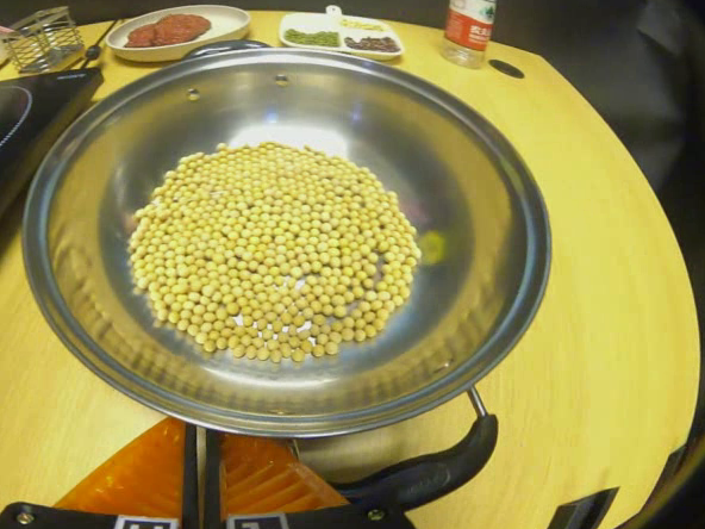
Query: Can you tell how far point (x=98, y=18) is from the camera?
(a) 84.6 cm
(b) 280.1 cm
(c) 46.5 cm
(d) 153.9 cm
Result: c
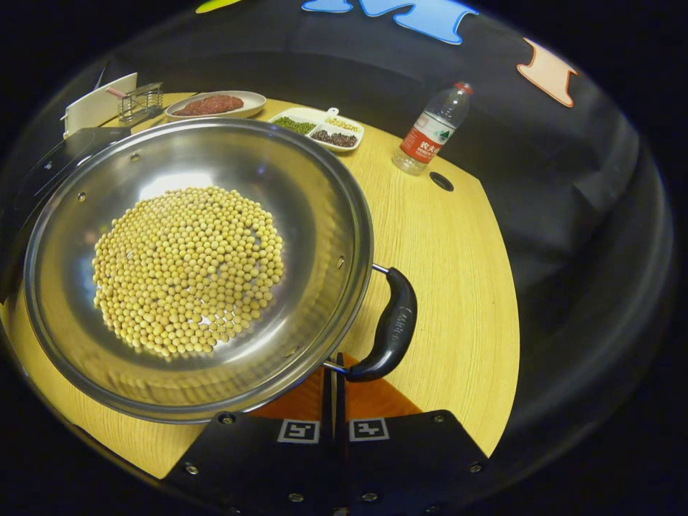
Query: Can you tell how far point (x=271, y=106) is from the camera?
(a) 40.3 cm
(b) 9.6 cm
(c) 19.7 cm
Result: a
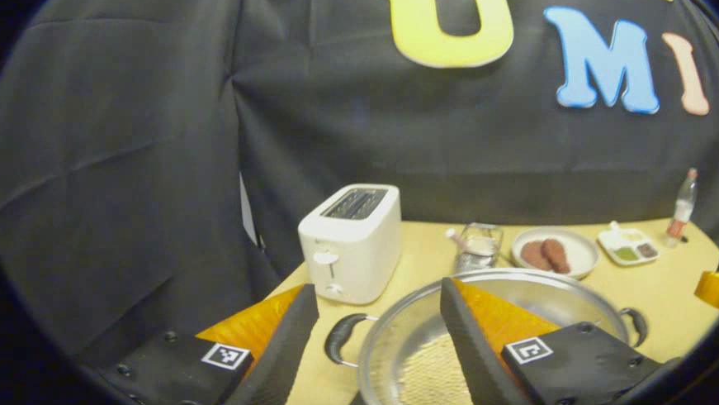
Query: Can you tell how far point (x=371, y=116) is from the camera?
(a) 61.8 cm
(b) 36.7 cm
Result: a
